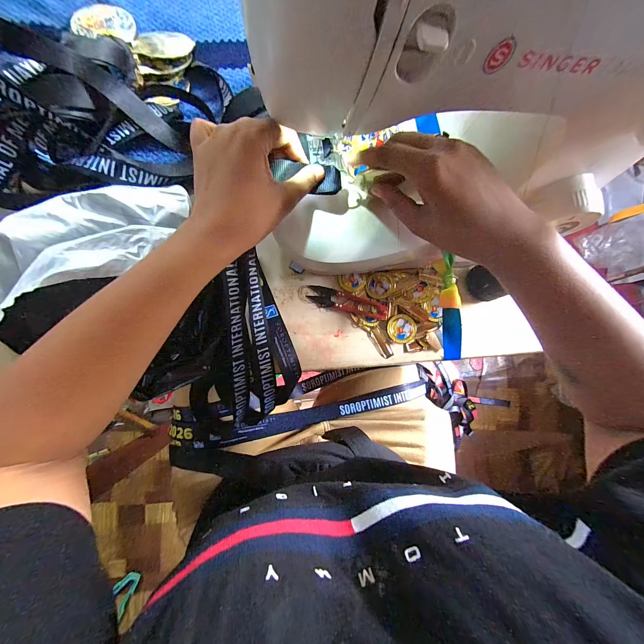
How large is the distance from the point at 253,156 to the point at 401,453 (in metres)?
0.442

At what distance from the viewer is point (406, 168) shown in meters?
0.208

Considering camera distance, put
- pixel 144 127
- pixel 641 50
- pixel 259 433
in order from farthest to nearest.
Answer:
1. pixel 259 433
2. pixel 144 127
3. pixel 641 50

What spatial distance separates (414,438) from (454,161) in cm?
39.4

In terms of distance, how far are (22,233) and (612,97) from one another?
1.551 feet

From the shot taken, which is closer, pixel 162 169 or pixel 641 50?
pixel 641 50

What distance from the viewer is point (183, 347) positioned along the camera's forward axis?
30.6 centimetres

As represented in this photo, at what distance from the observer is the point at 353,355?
13.87 inches

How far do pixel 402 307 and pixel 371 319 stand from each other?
4.4 cm

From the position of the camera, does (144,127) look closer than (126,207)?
No

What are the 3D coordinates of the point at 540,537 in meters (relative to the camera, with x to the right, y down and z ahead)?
(0.134, 0.132, 0.167)

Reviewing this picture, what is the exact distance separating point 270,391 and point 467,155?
301 mm

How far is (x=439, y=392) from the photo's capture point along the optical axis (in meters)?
0.874

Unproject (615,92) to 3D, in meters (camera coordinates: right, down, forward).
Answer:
(0.199, -0.155, 0.185)

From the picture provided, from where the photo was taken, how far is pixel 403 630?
0.149m

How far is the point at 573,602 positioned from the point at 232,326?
1.000 feet

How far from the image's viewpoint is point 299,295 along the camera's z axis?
35.1 centimetres

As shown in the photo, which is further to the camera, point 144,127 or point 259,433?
point 259,433

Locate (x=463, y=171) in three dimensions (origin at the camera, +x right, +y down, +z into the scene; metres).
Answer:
(0.101, -0.108, 0.195)

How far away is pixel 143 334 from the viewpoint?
0.212 m

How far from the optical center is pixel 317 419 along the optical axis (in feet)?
1.497

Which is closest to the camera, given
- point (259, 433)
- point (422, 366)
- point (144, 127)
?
point (144, 127)

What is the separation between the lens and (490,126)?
0.255 metres
